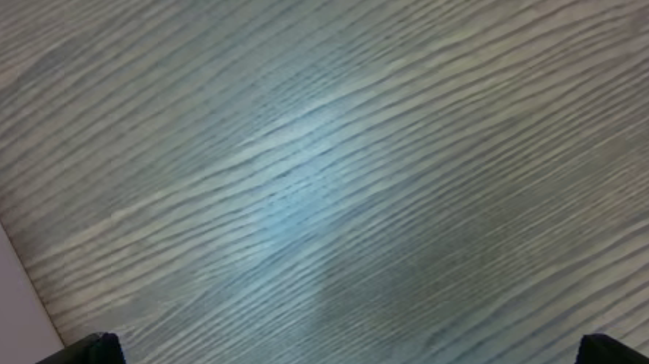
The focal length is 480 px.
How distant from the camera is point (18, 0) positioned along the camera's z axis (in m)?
0.331

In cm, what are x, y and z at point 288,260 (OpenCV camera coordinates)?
(-2.3, 5.1, 30.6)

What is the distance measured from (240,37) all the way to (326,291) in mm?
177

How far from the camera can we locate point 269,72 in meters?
0.316

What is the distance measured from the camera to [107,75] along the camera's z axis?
12.71 inches

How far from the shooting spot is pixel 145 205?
31.5 centimetres

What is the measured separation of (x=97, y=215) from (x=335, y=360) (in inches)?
7.16

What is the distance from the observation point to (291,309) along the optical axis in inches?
11.95

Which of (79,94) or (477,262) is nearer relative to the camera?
(477,262)

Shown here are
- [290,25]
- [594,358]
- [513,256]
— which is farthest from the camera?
[290,25]

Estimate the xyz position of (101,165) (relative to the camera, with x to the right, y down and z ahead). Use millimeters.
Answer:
(-147, -11, 319)

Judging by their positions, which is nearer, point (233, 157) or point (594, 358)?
point (594, 358)

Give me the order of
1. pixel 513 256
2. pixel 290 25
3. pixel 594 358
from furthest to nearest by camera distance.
pixel 290 25, pixel 513 256, pixel 594 358

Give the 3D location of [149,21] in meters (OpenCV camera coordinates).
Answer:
(-0.117, -0.108, 0.324)

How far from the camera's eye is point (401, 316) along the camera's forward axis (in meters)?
0.299

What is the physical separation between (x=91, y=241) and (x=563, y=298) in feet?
1.007

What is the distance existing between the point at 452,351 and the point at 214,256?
16.4 cm

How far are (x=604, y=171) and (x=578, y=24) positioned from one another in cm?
9.8

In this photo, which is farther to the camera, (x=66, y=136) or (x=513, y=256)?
(x=66, y=136)

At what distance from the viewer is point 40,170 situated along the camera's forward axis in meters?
0.321

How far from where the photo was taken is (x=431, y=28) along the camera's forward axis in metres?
0.311

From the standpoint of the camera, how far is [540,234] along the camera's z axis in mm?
296

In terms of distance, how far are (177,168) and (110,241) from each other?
65mm
